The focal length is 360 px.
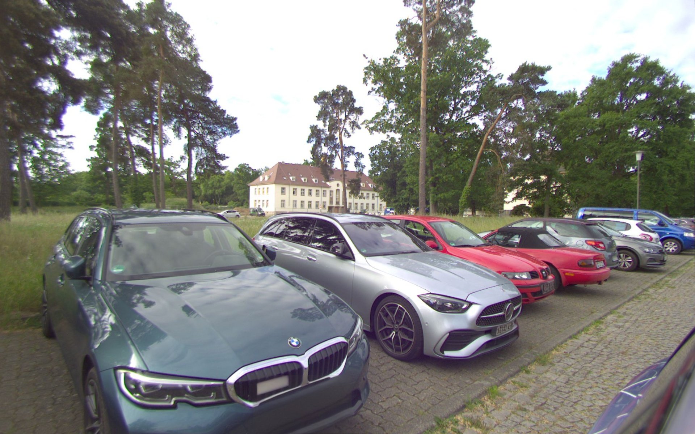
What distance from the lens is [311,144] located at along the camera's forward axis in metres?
57.7

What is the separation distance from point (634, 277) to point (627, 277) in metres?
0.15

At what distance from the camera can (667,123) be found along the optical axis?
54339mm

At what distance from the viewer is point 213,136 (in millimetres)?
47715

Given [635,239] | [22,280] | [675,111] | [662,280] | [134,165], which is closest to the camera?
[22,280]

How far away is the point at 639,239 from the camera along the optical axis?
10438mm

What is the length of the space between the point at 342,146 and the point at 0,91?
53.9 metres

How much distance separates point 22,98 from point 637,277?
13472 millimetres

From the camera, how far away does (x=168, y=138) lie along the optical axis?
45518 millimetres

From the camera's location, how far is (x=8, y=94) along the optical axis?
5.95m

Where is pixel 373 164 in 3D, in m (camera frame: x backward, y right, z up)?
(-79.39, 6.84, 10.36)

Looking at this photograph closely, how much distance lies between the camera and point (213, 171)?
4732cm

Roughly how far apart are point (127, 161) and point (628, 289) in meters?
55.5

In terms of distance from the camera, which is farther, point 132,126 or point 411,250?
point 132,126

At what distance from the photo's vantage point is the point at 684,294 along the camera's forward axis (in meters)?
7.18

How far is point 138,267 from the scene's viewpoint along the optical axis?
377cm

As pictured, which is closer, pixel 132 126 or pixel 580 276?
pixel 580 276

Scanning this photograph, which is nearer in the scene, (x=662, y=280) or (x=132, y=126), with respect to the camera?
(x=662, y=280)

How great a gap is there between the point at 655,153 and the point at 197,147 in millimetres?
65746

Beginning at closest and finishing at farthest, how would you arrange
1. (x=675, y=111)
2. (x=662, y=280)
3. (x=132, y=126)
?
(x=662, y=280)
(x=132, y=126)
(x=675, y=111)

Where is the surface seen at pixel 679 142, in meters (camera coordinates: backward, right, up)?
(-57.25, 53.59, 10.84)

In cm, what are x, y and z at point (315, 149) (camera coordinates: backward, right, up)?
(-5923, -445, 1008)

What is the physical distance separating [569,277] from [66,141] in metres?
51.8
